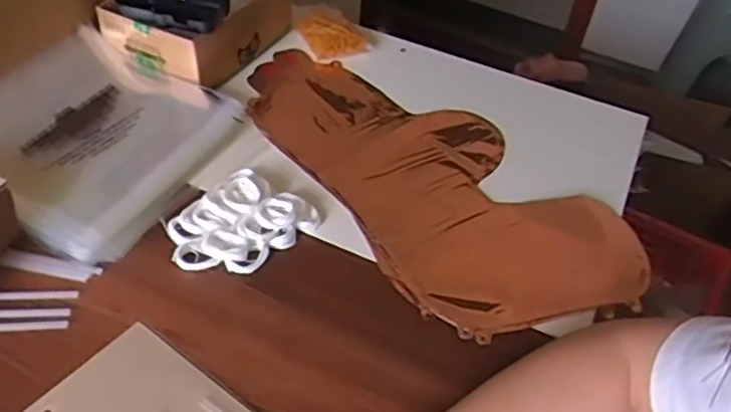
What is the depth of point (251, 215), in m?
0.540
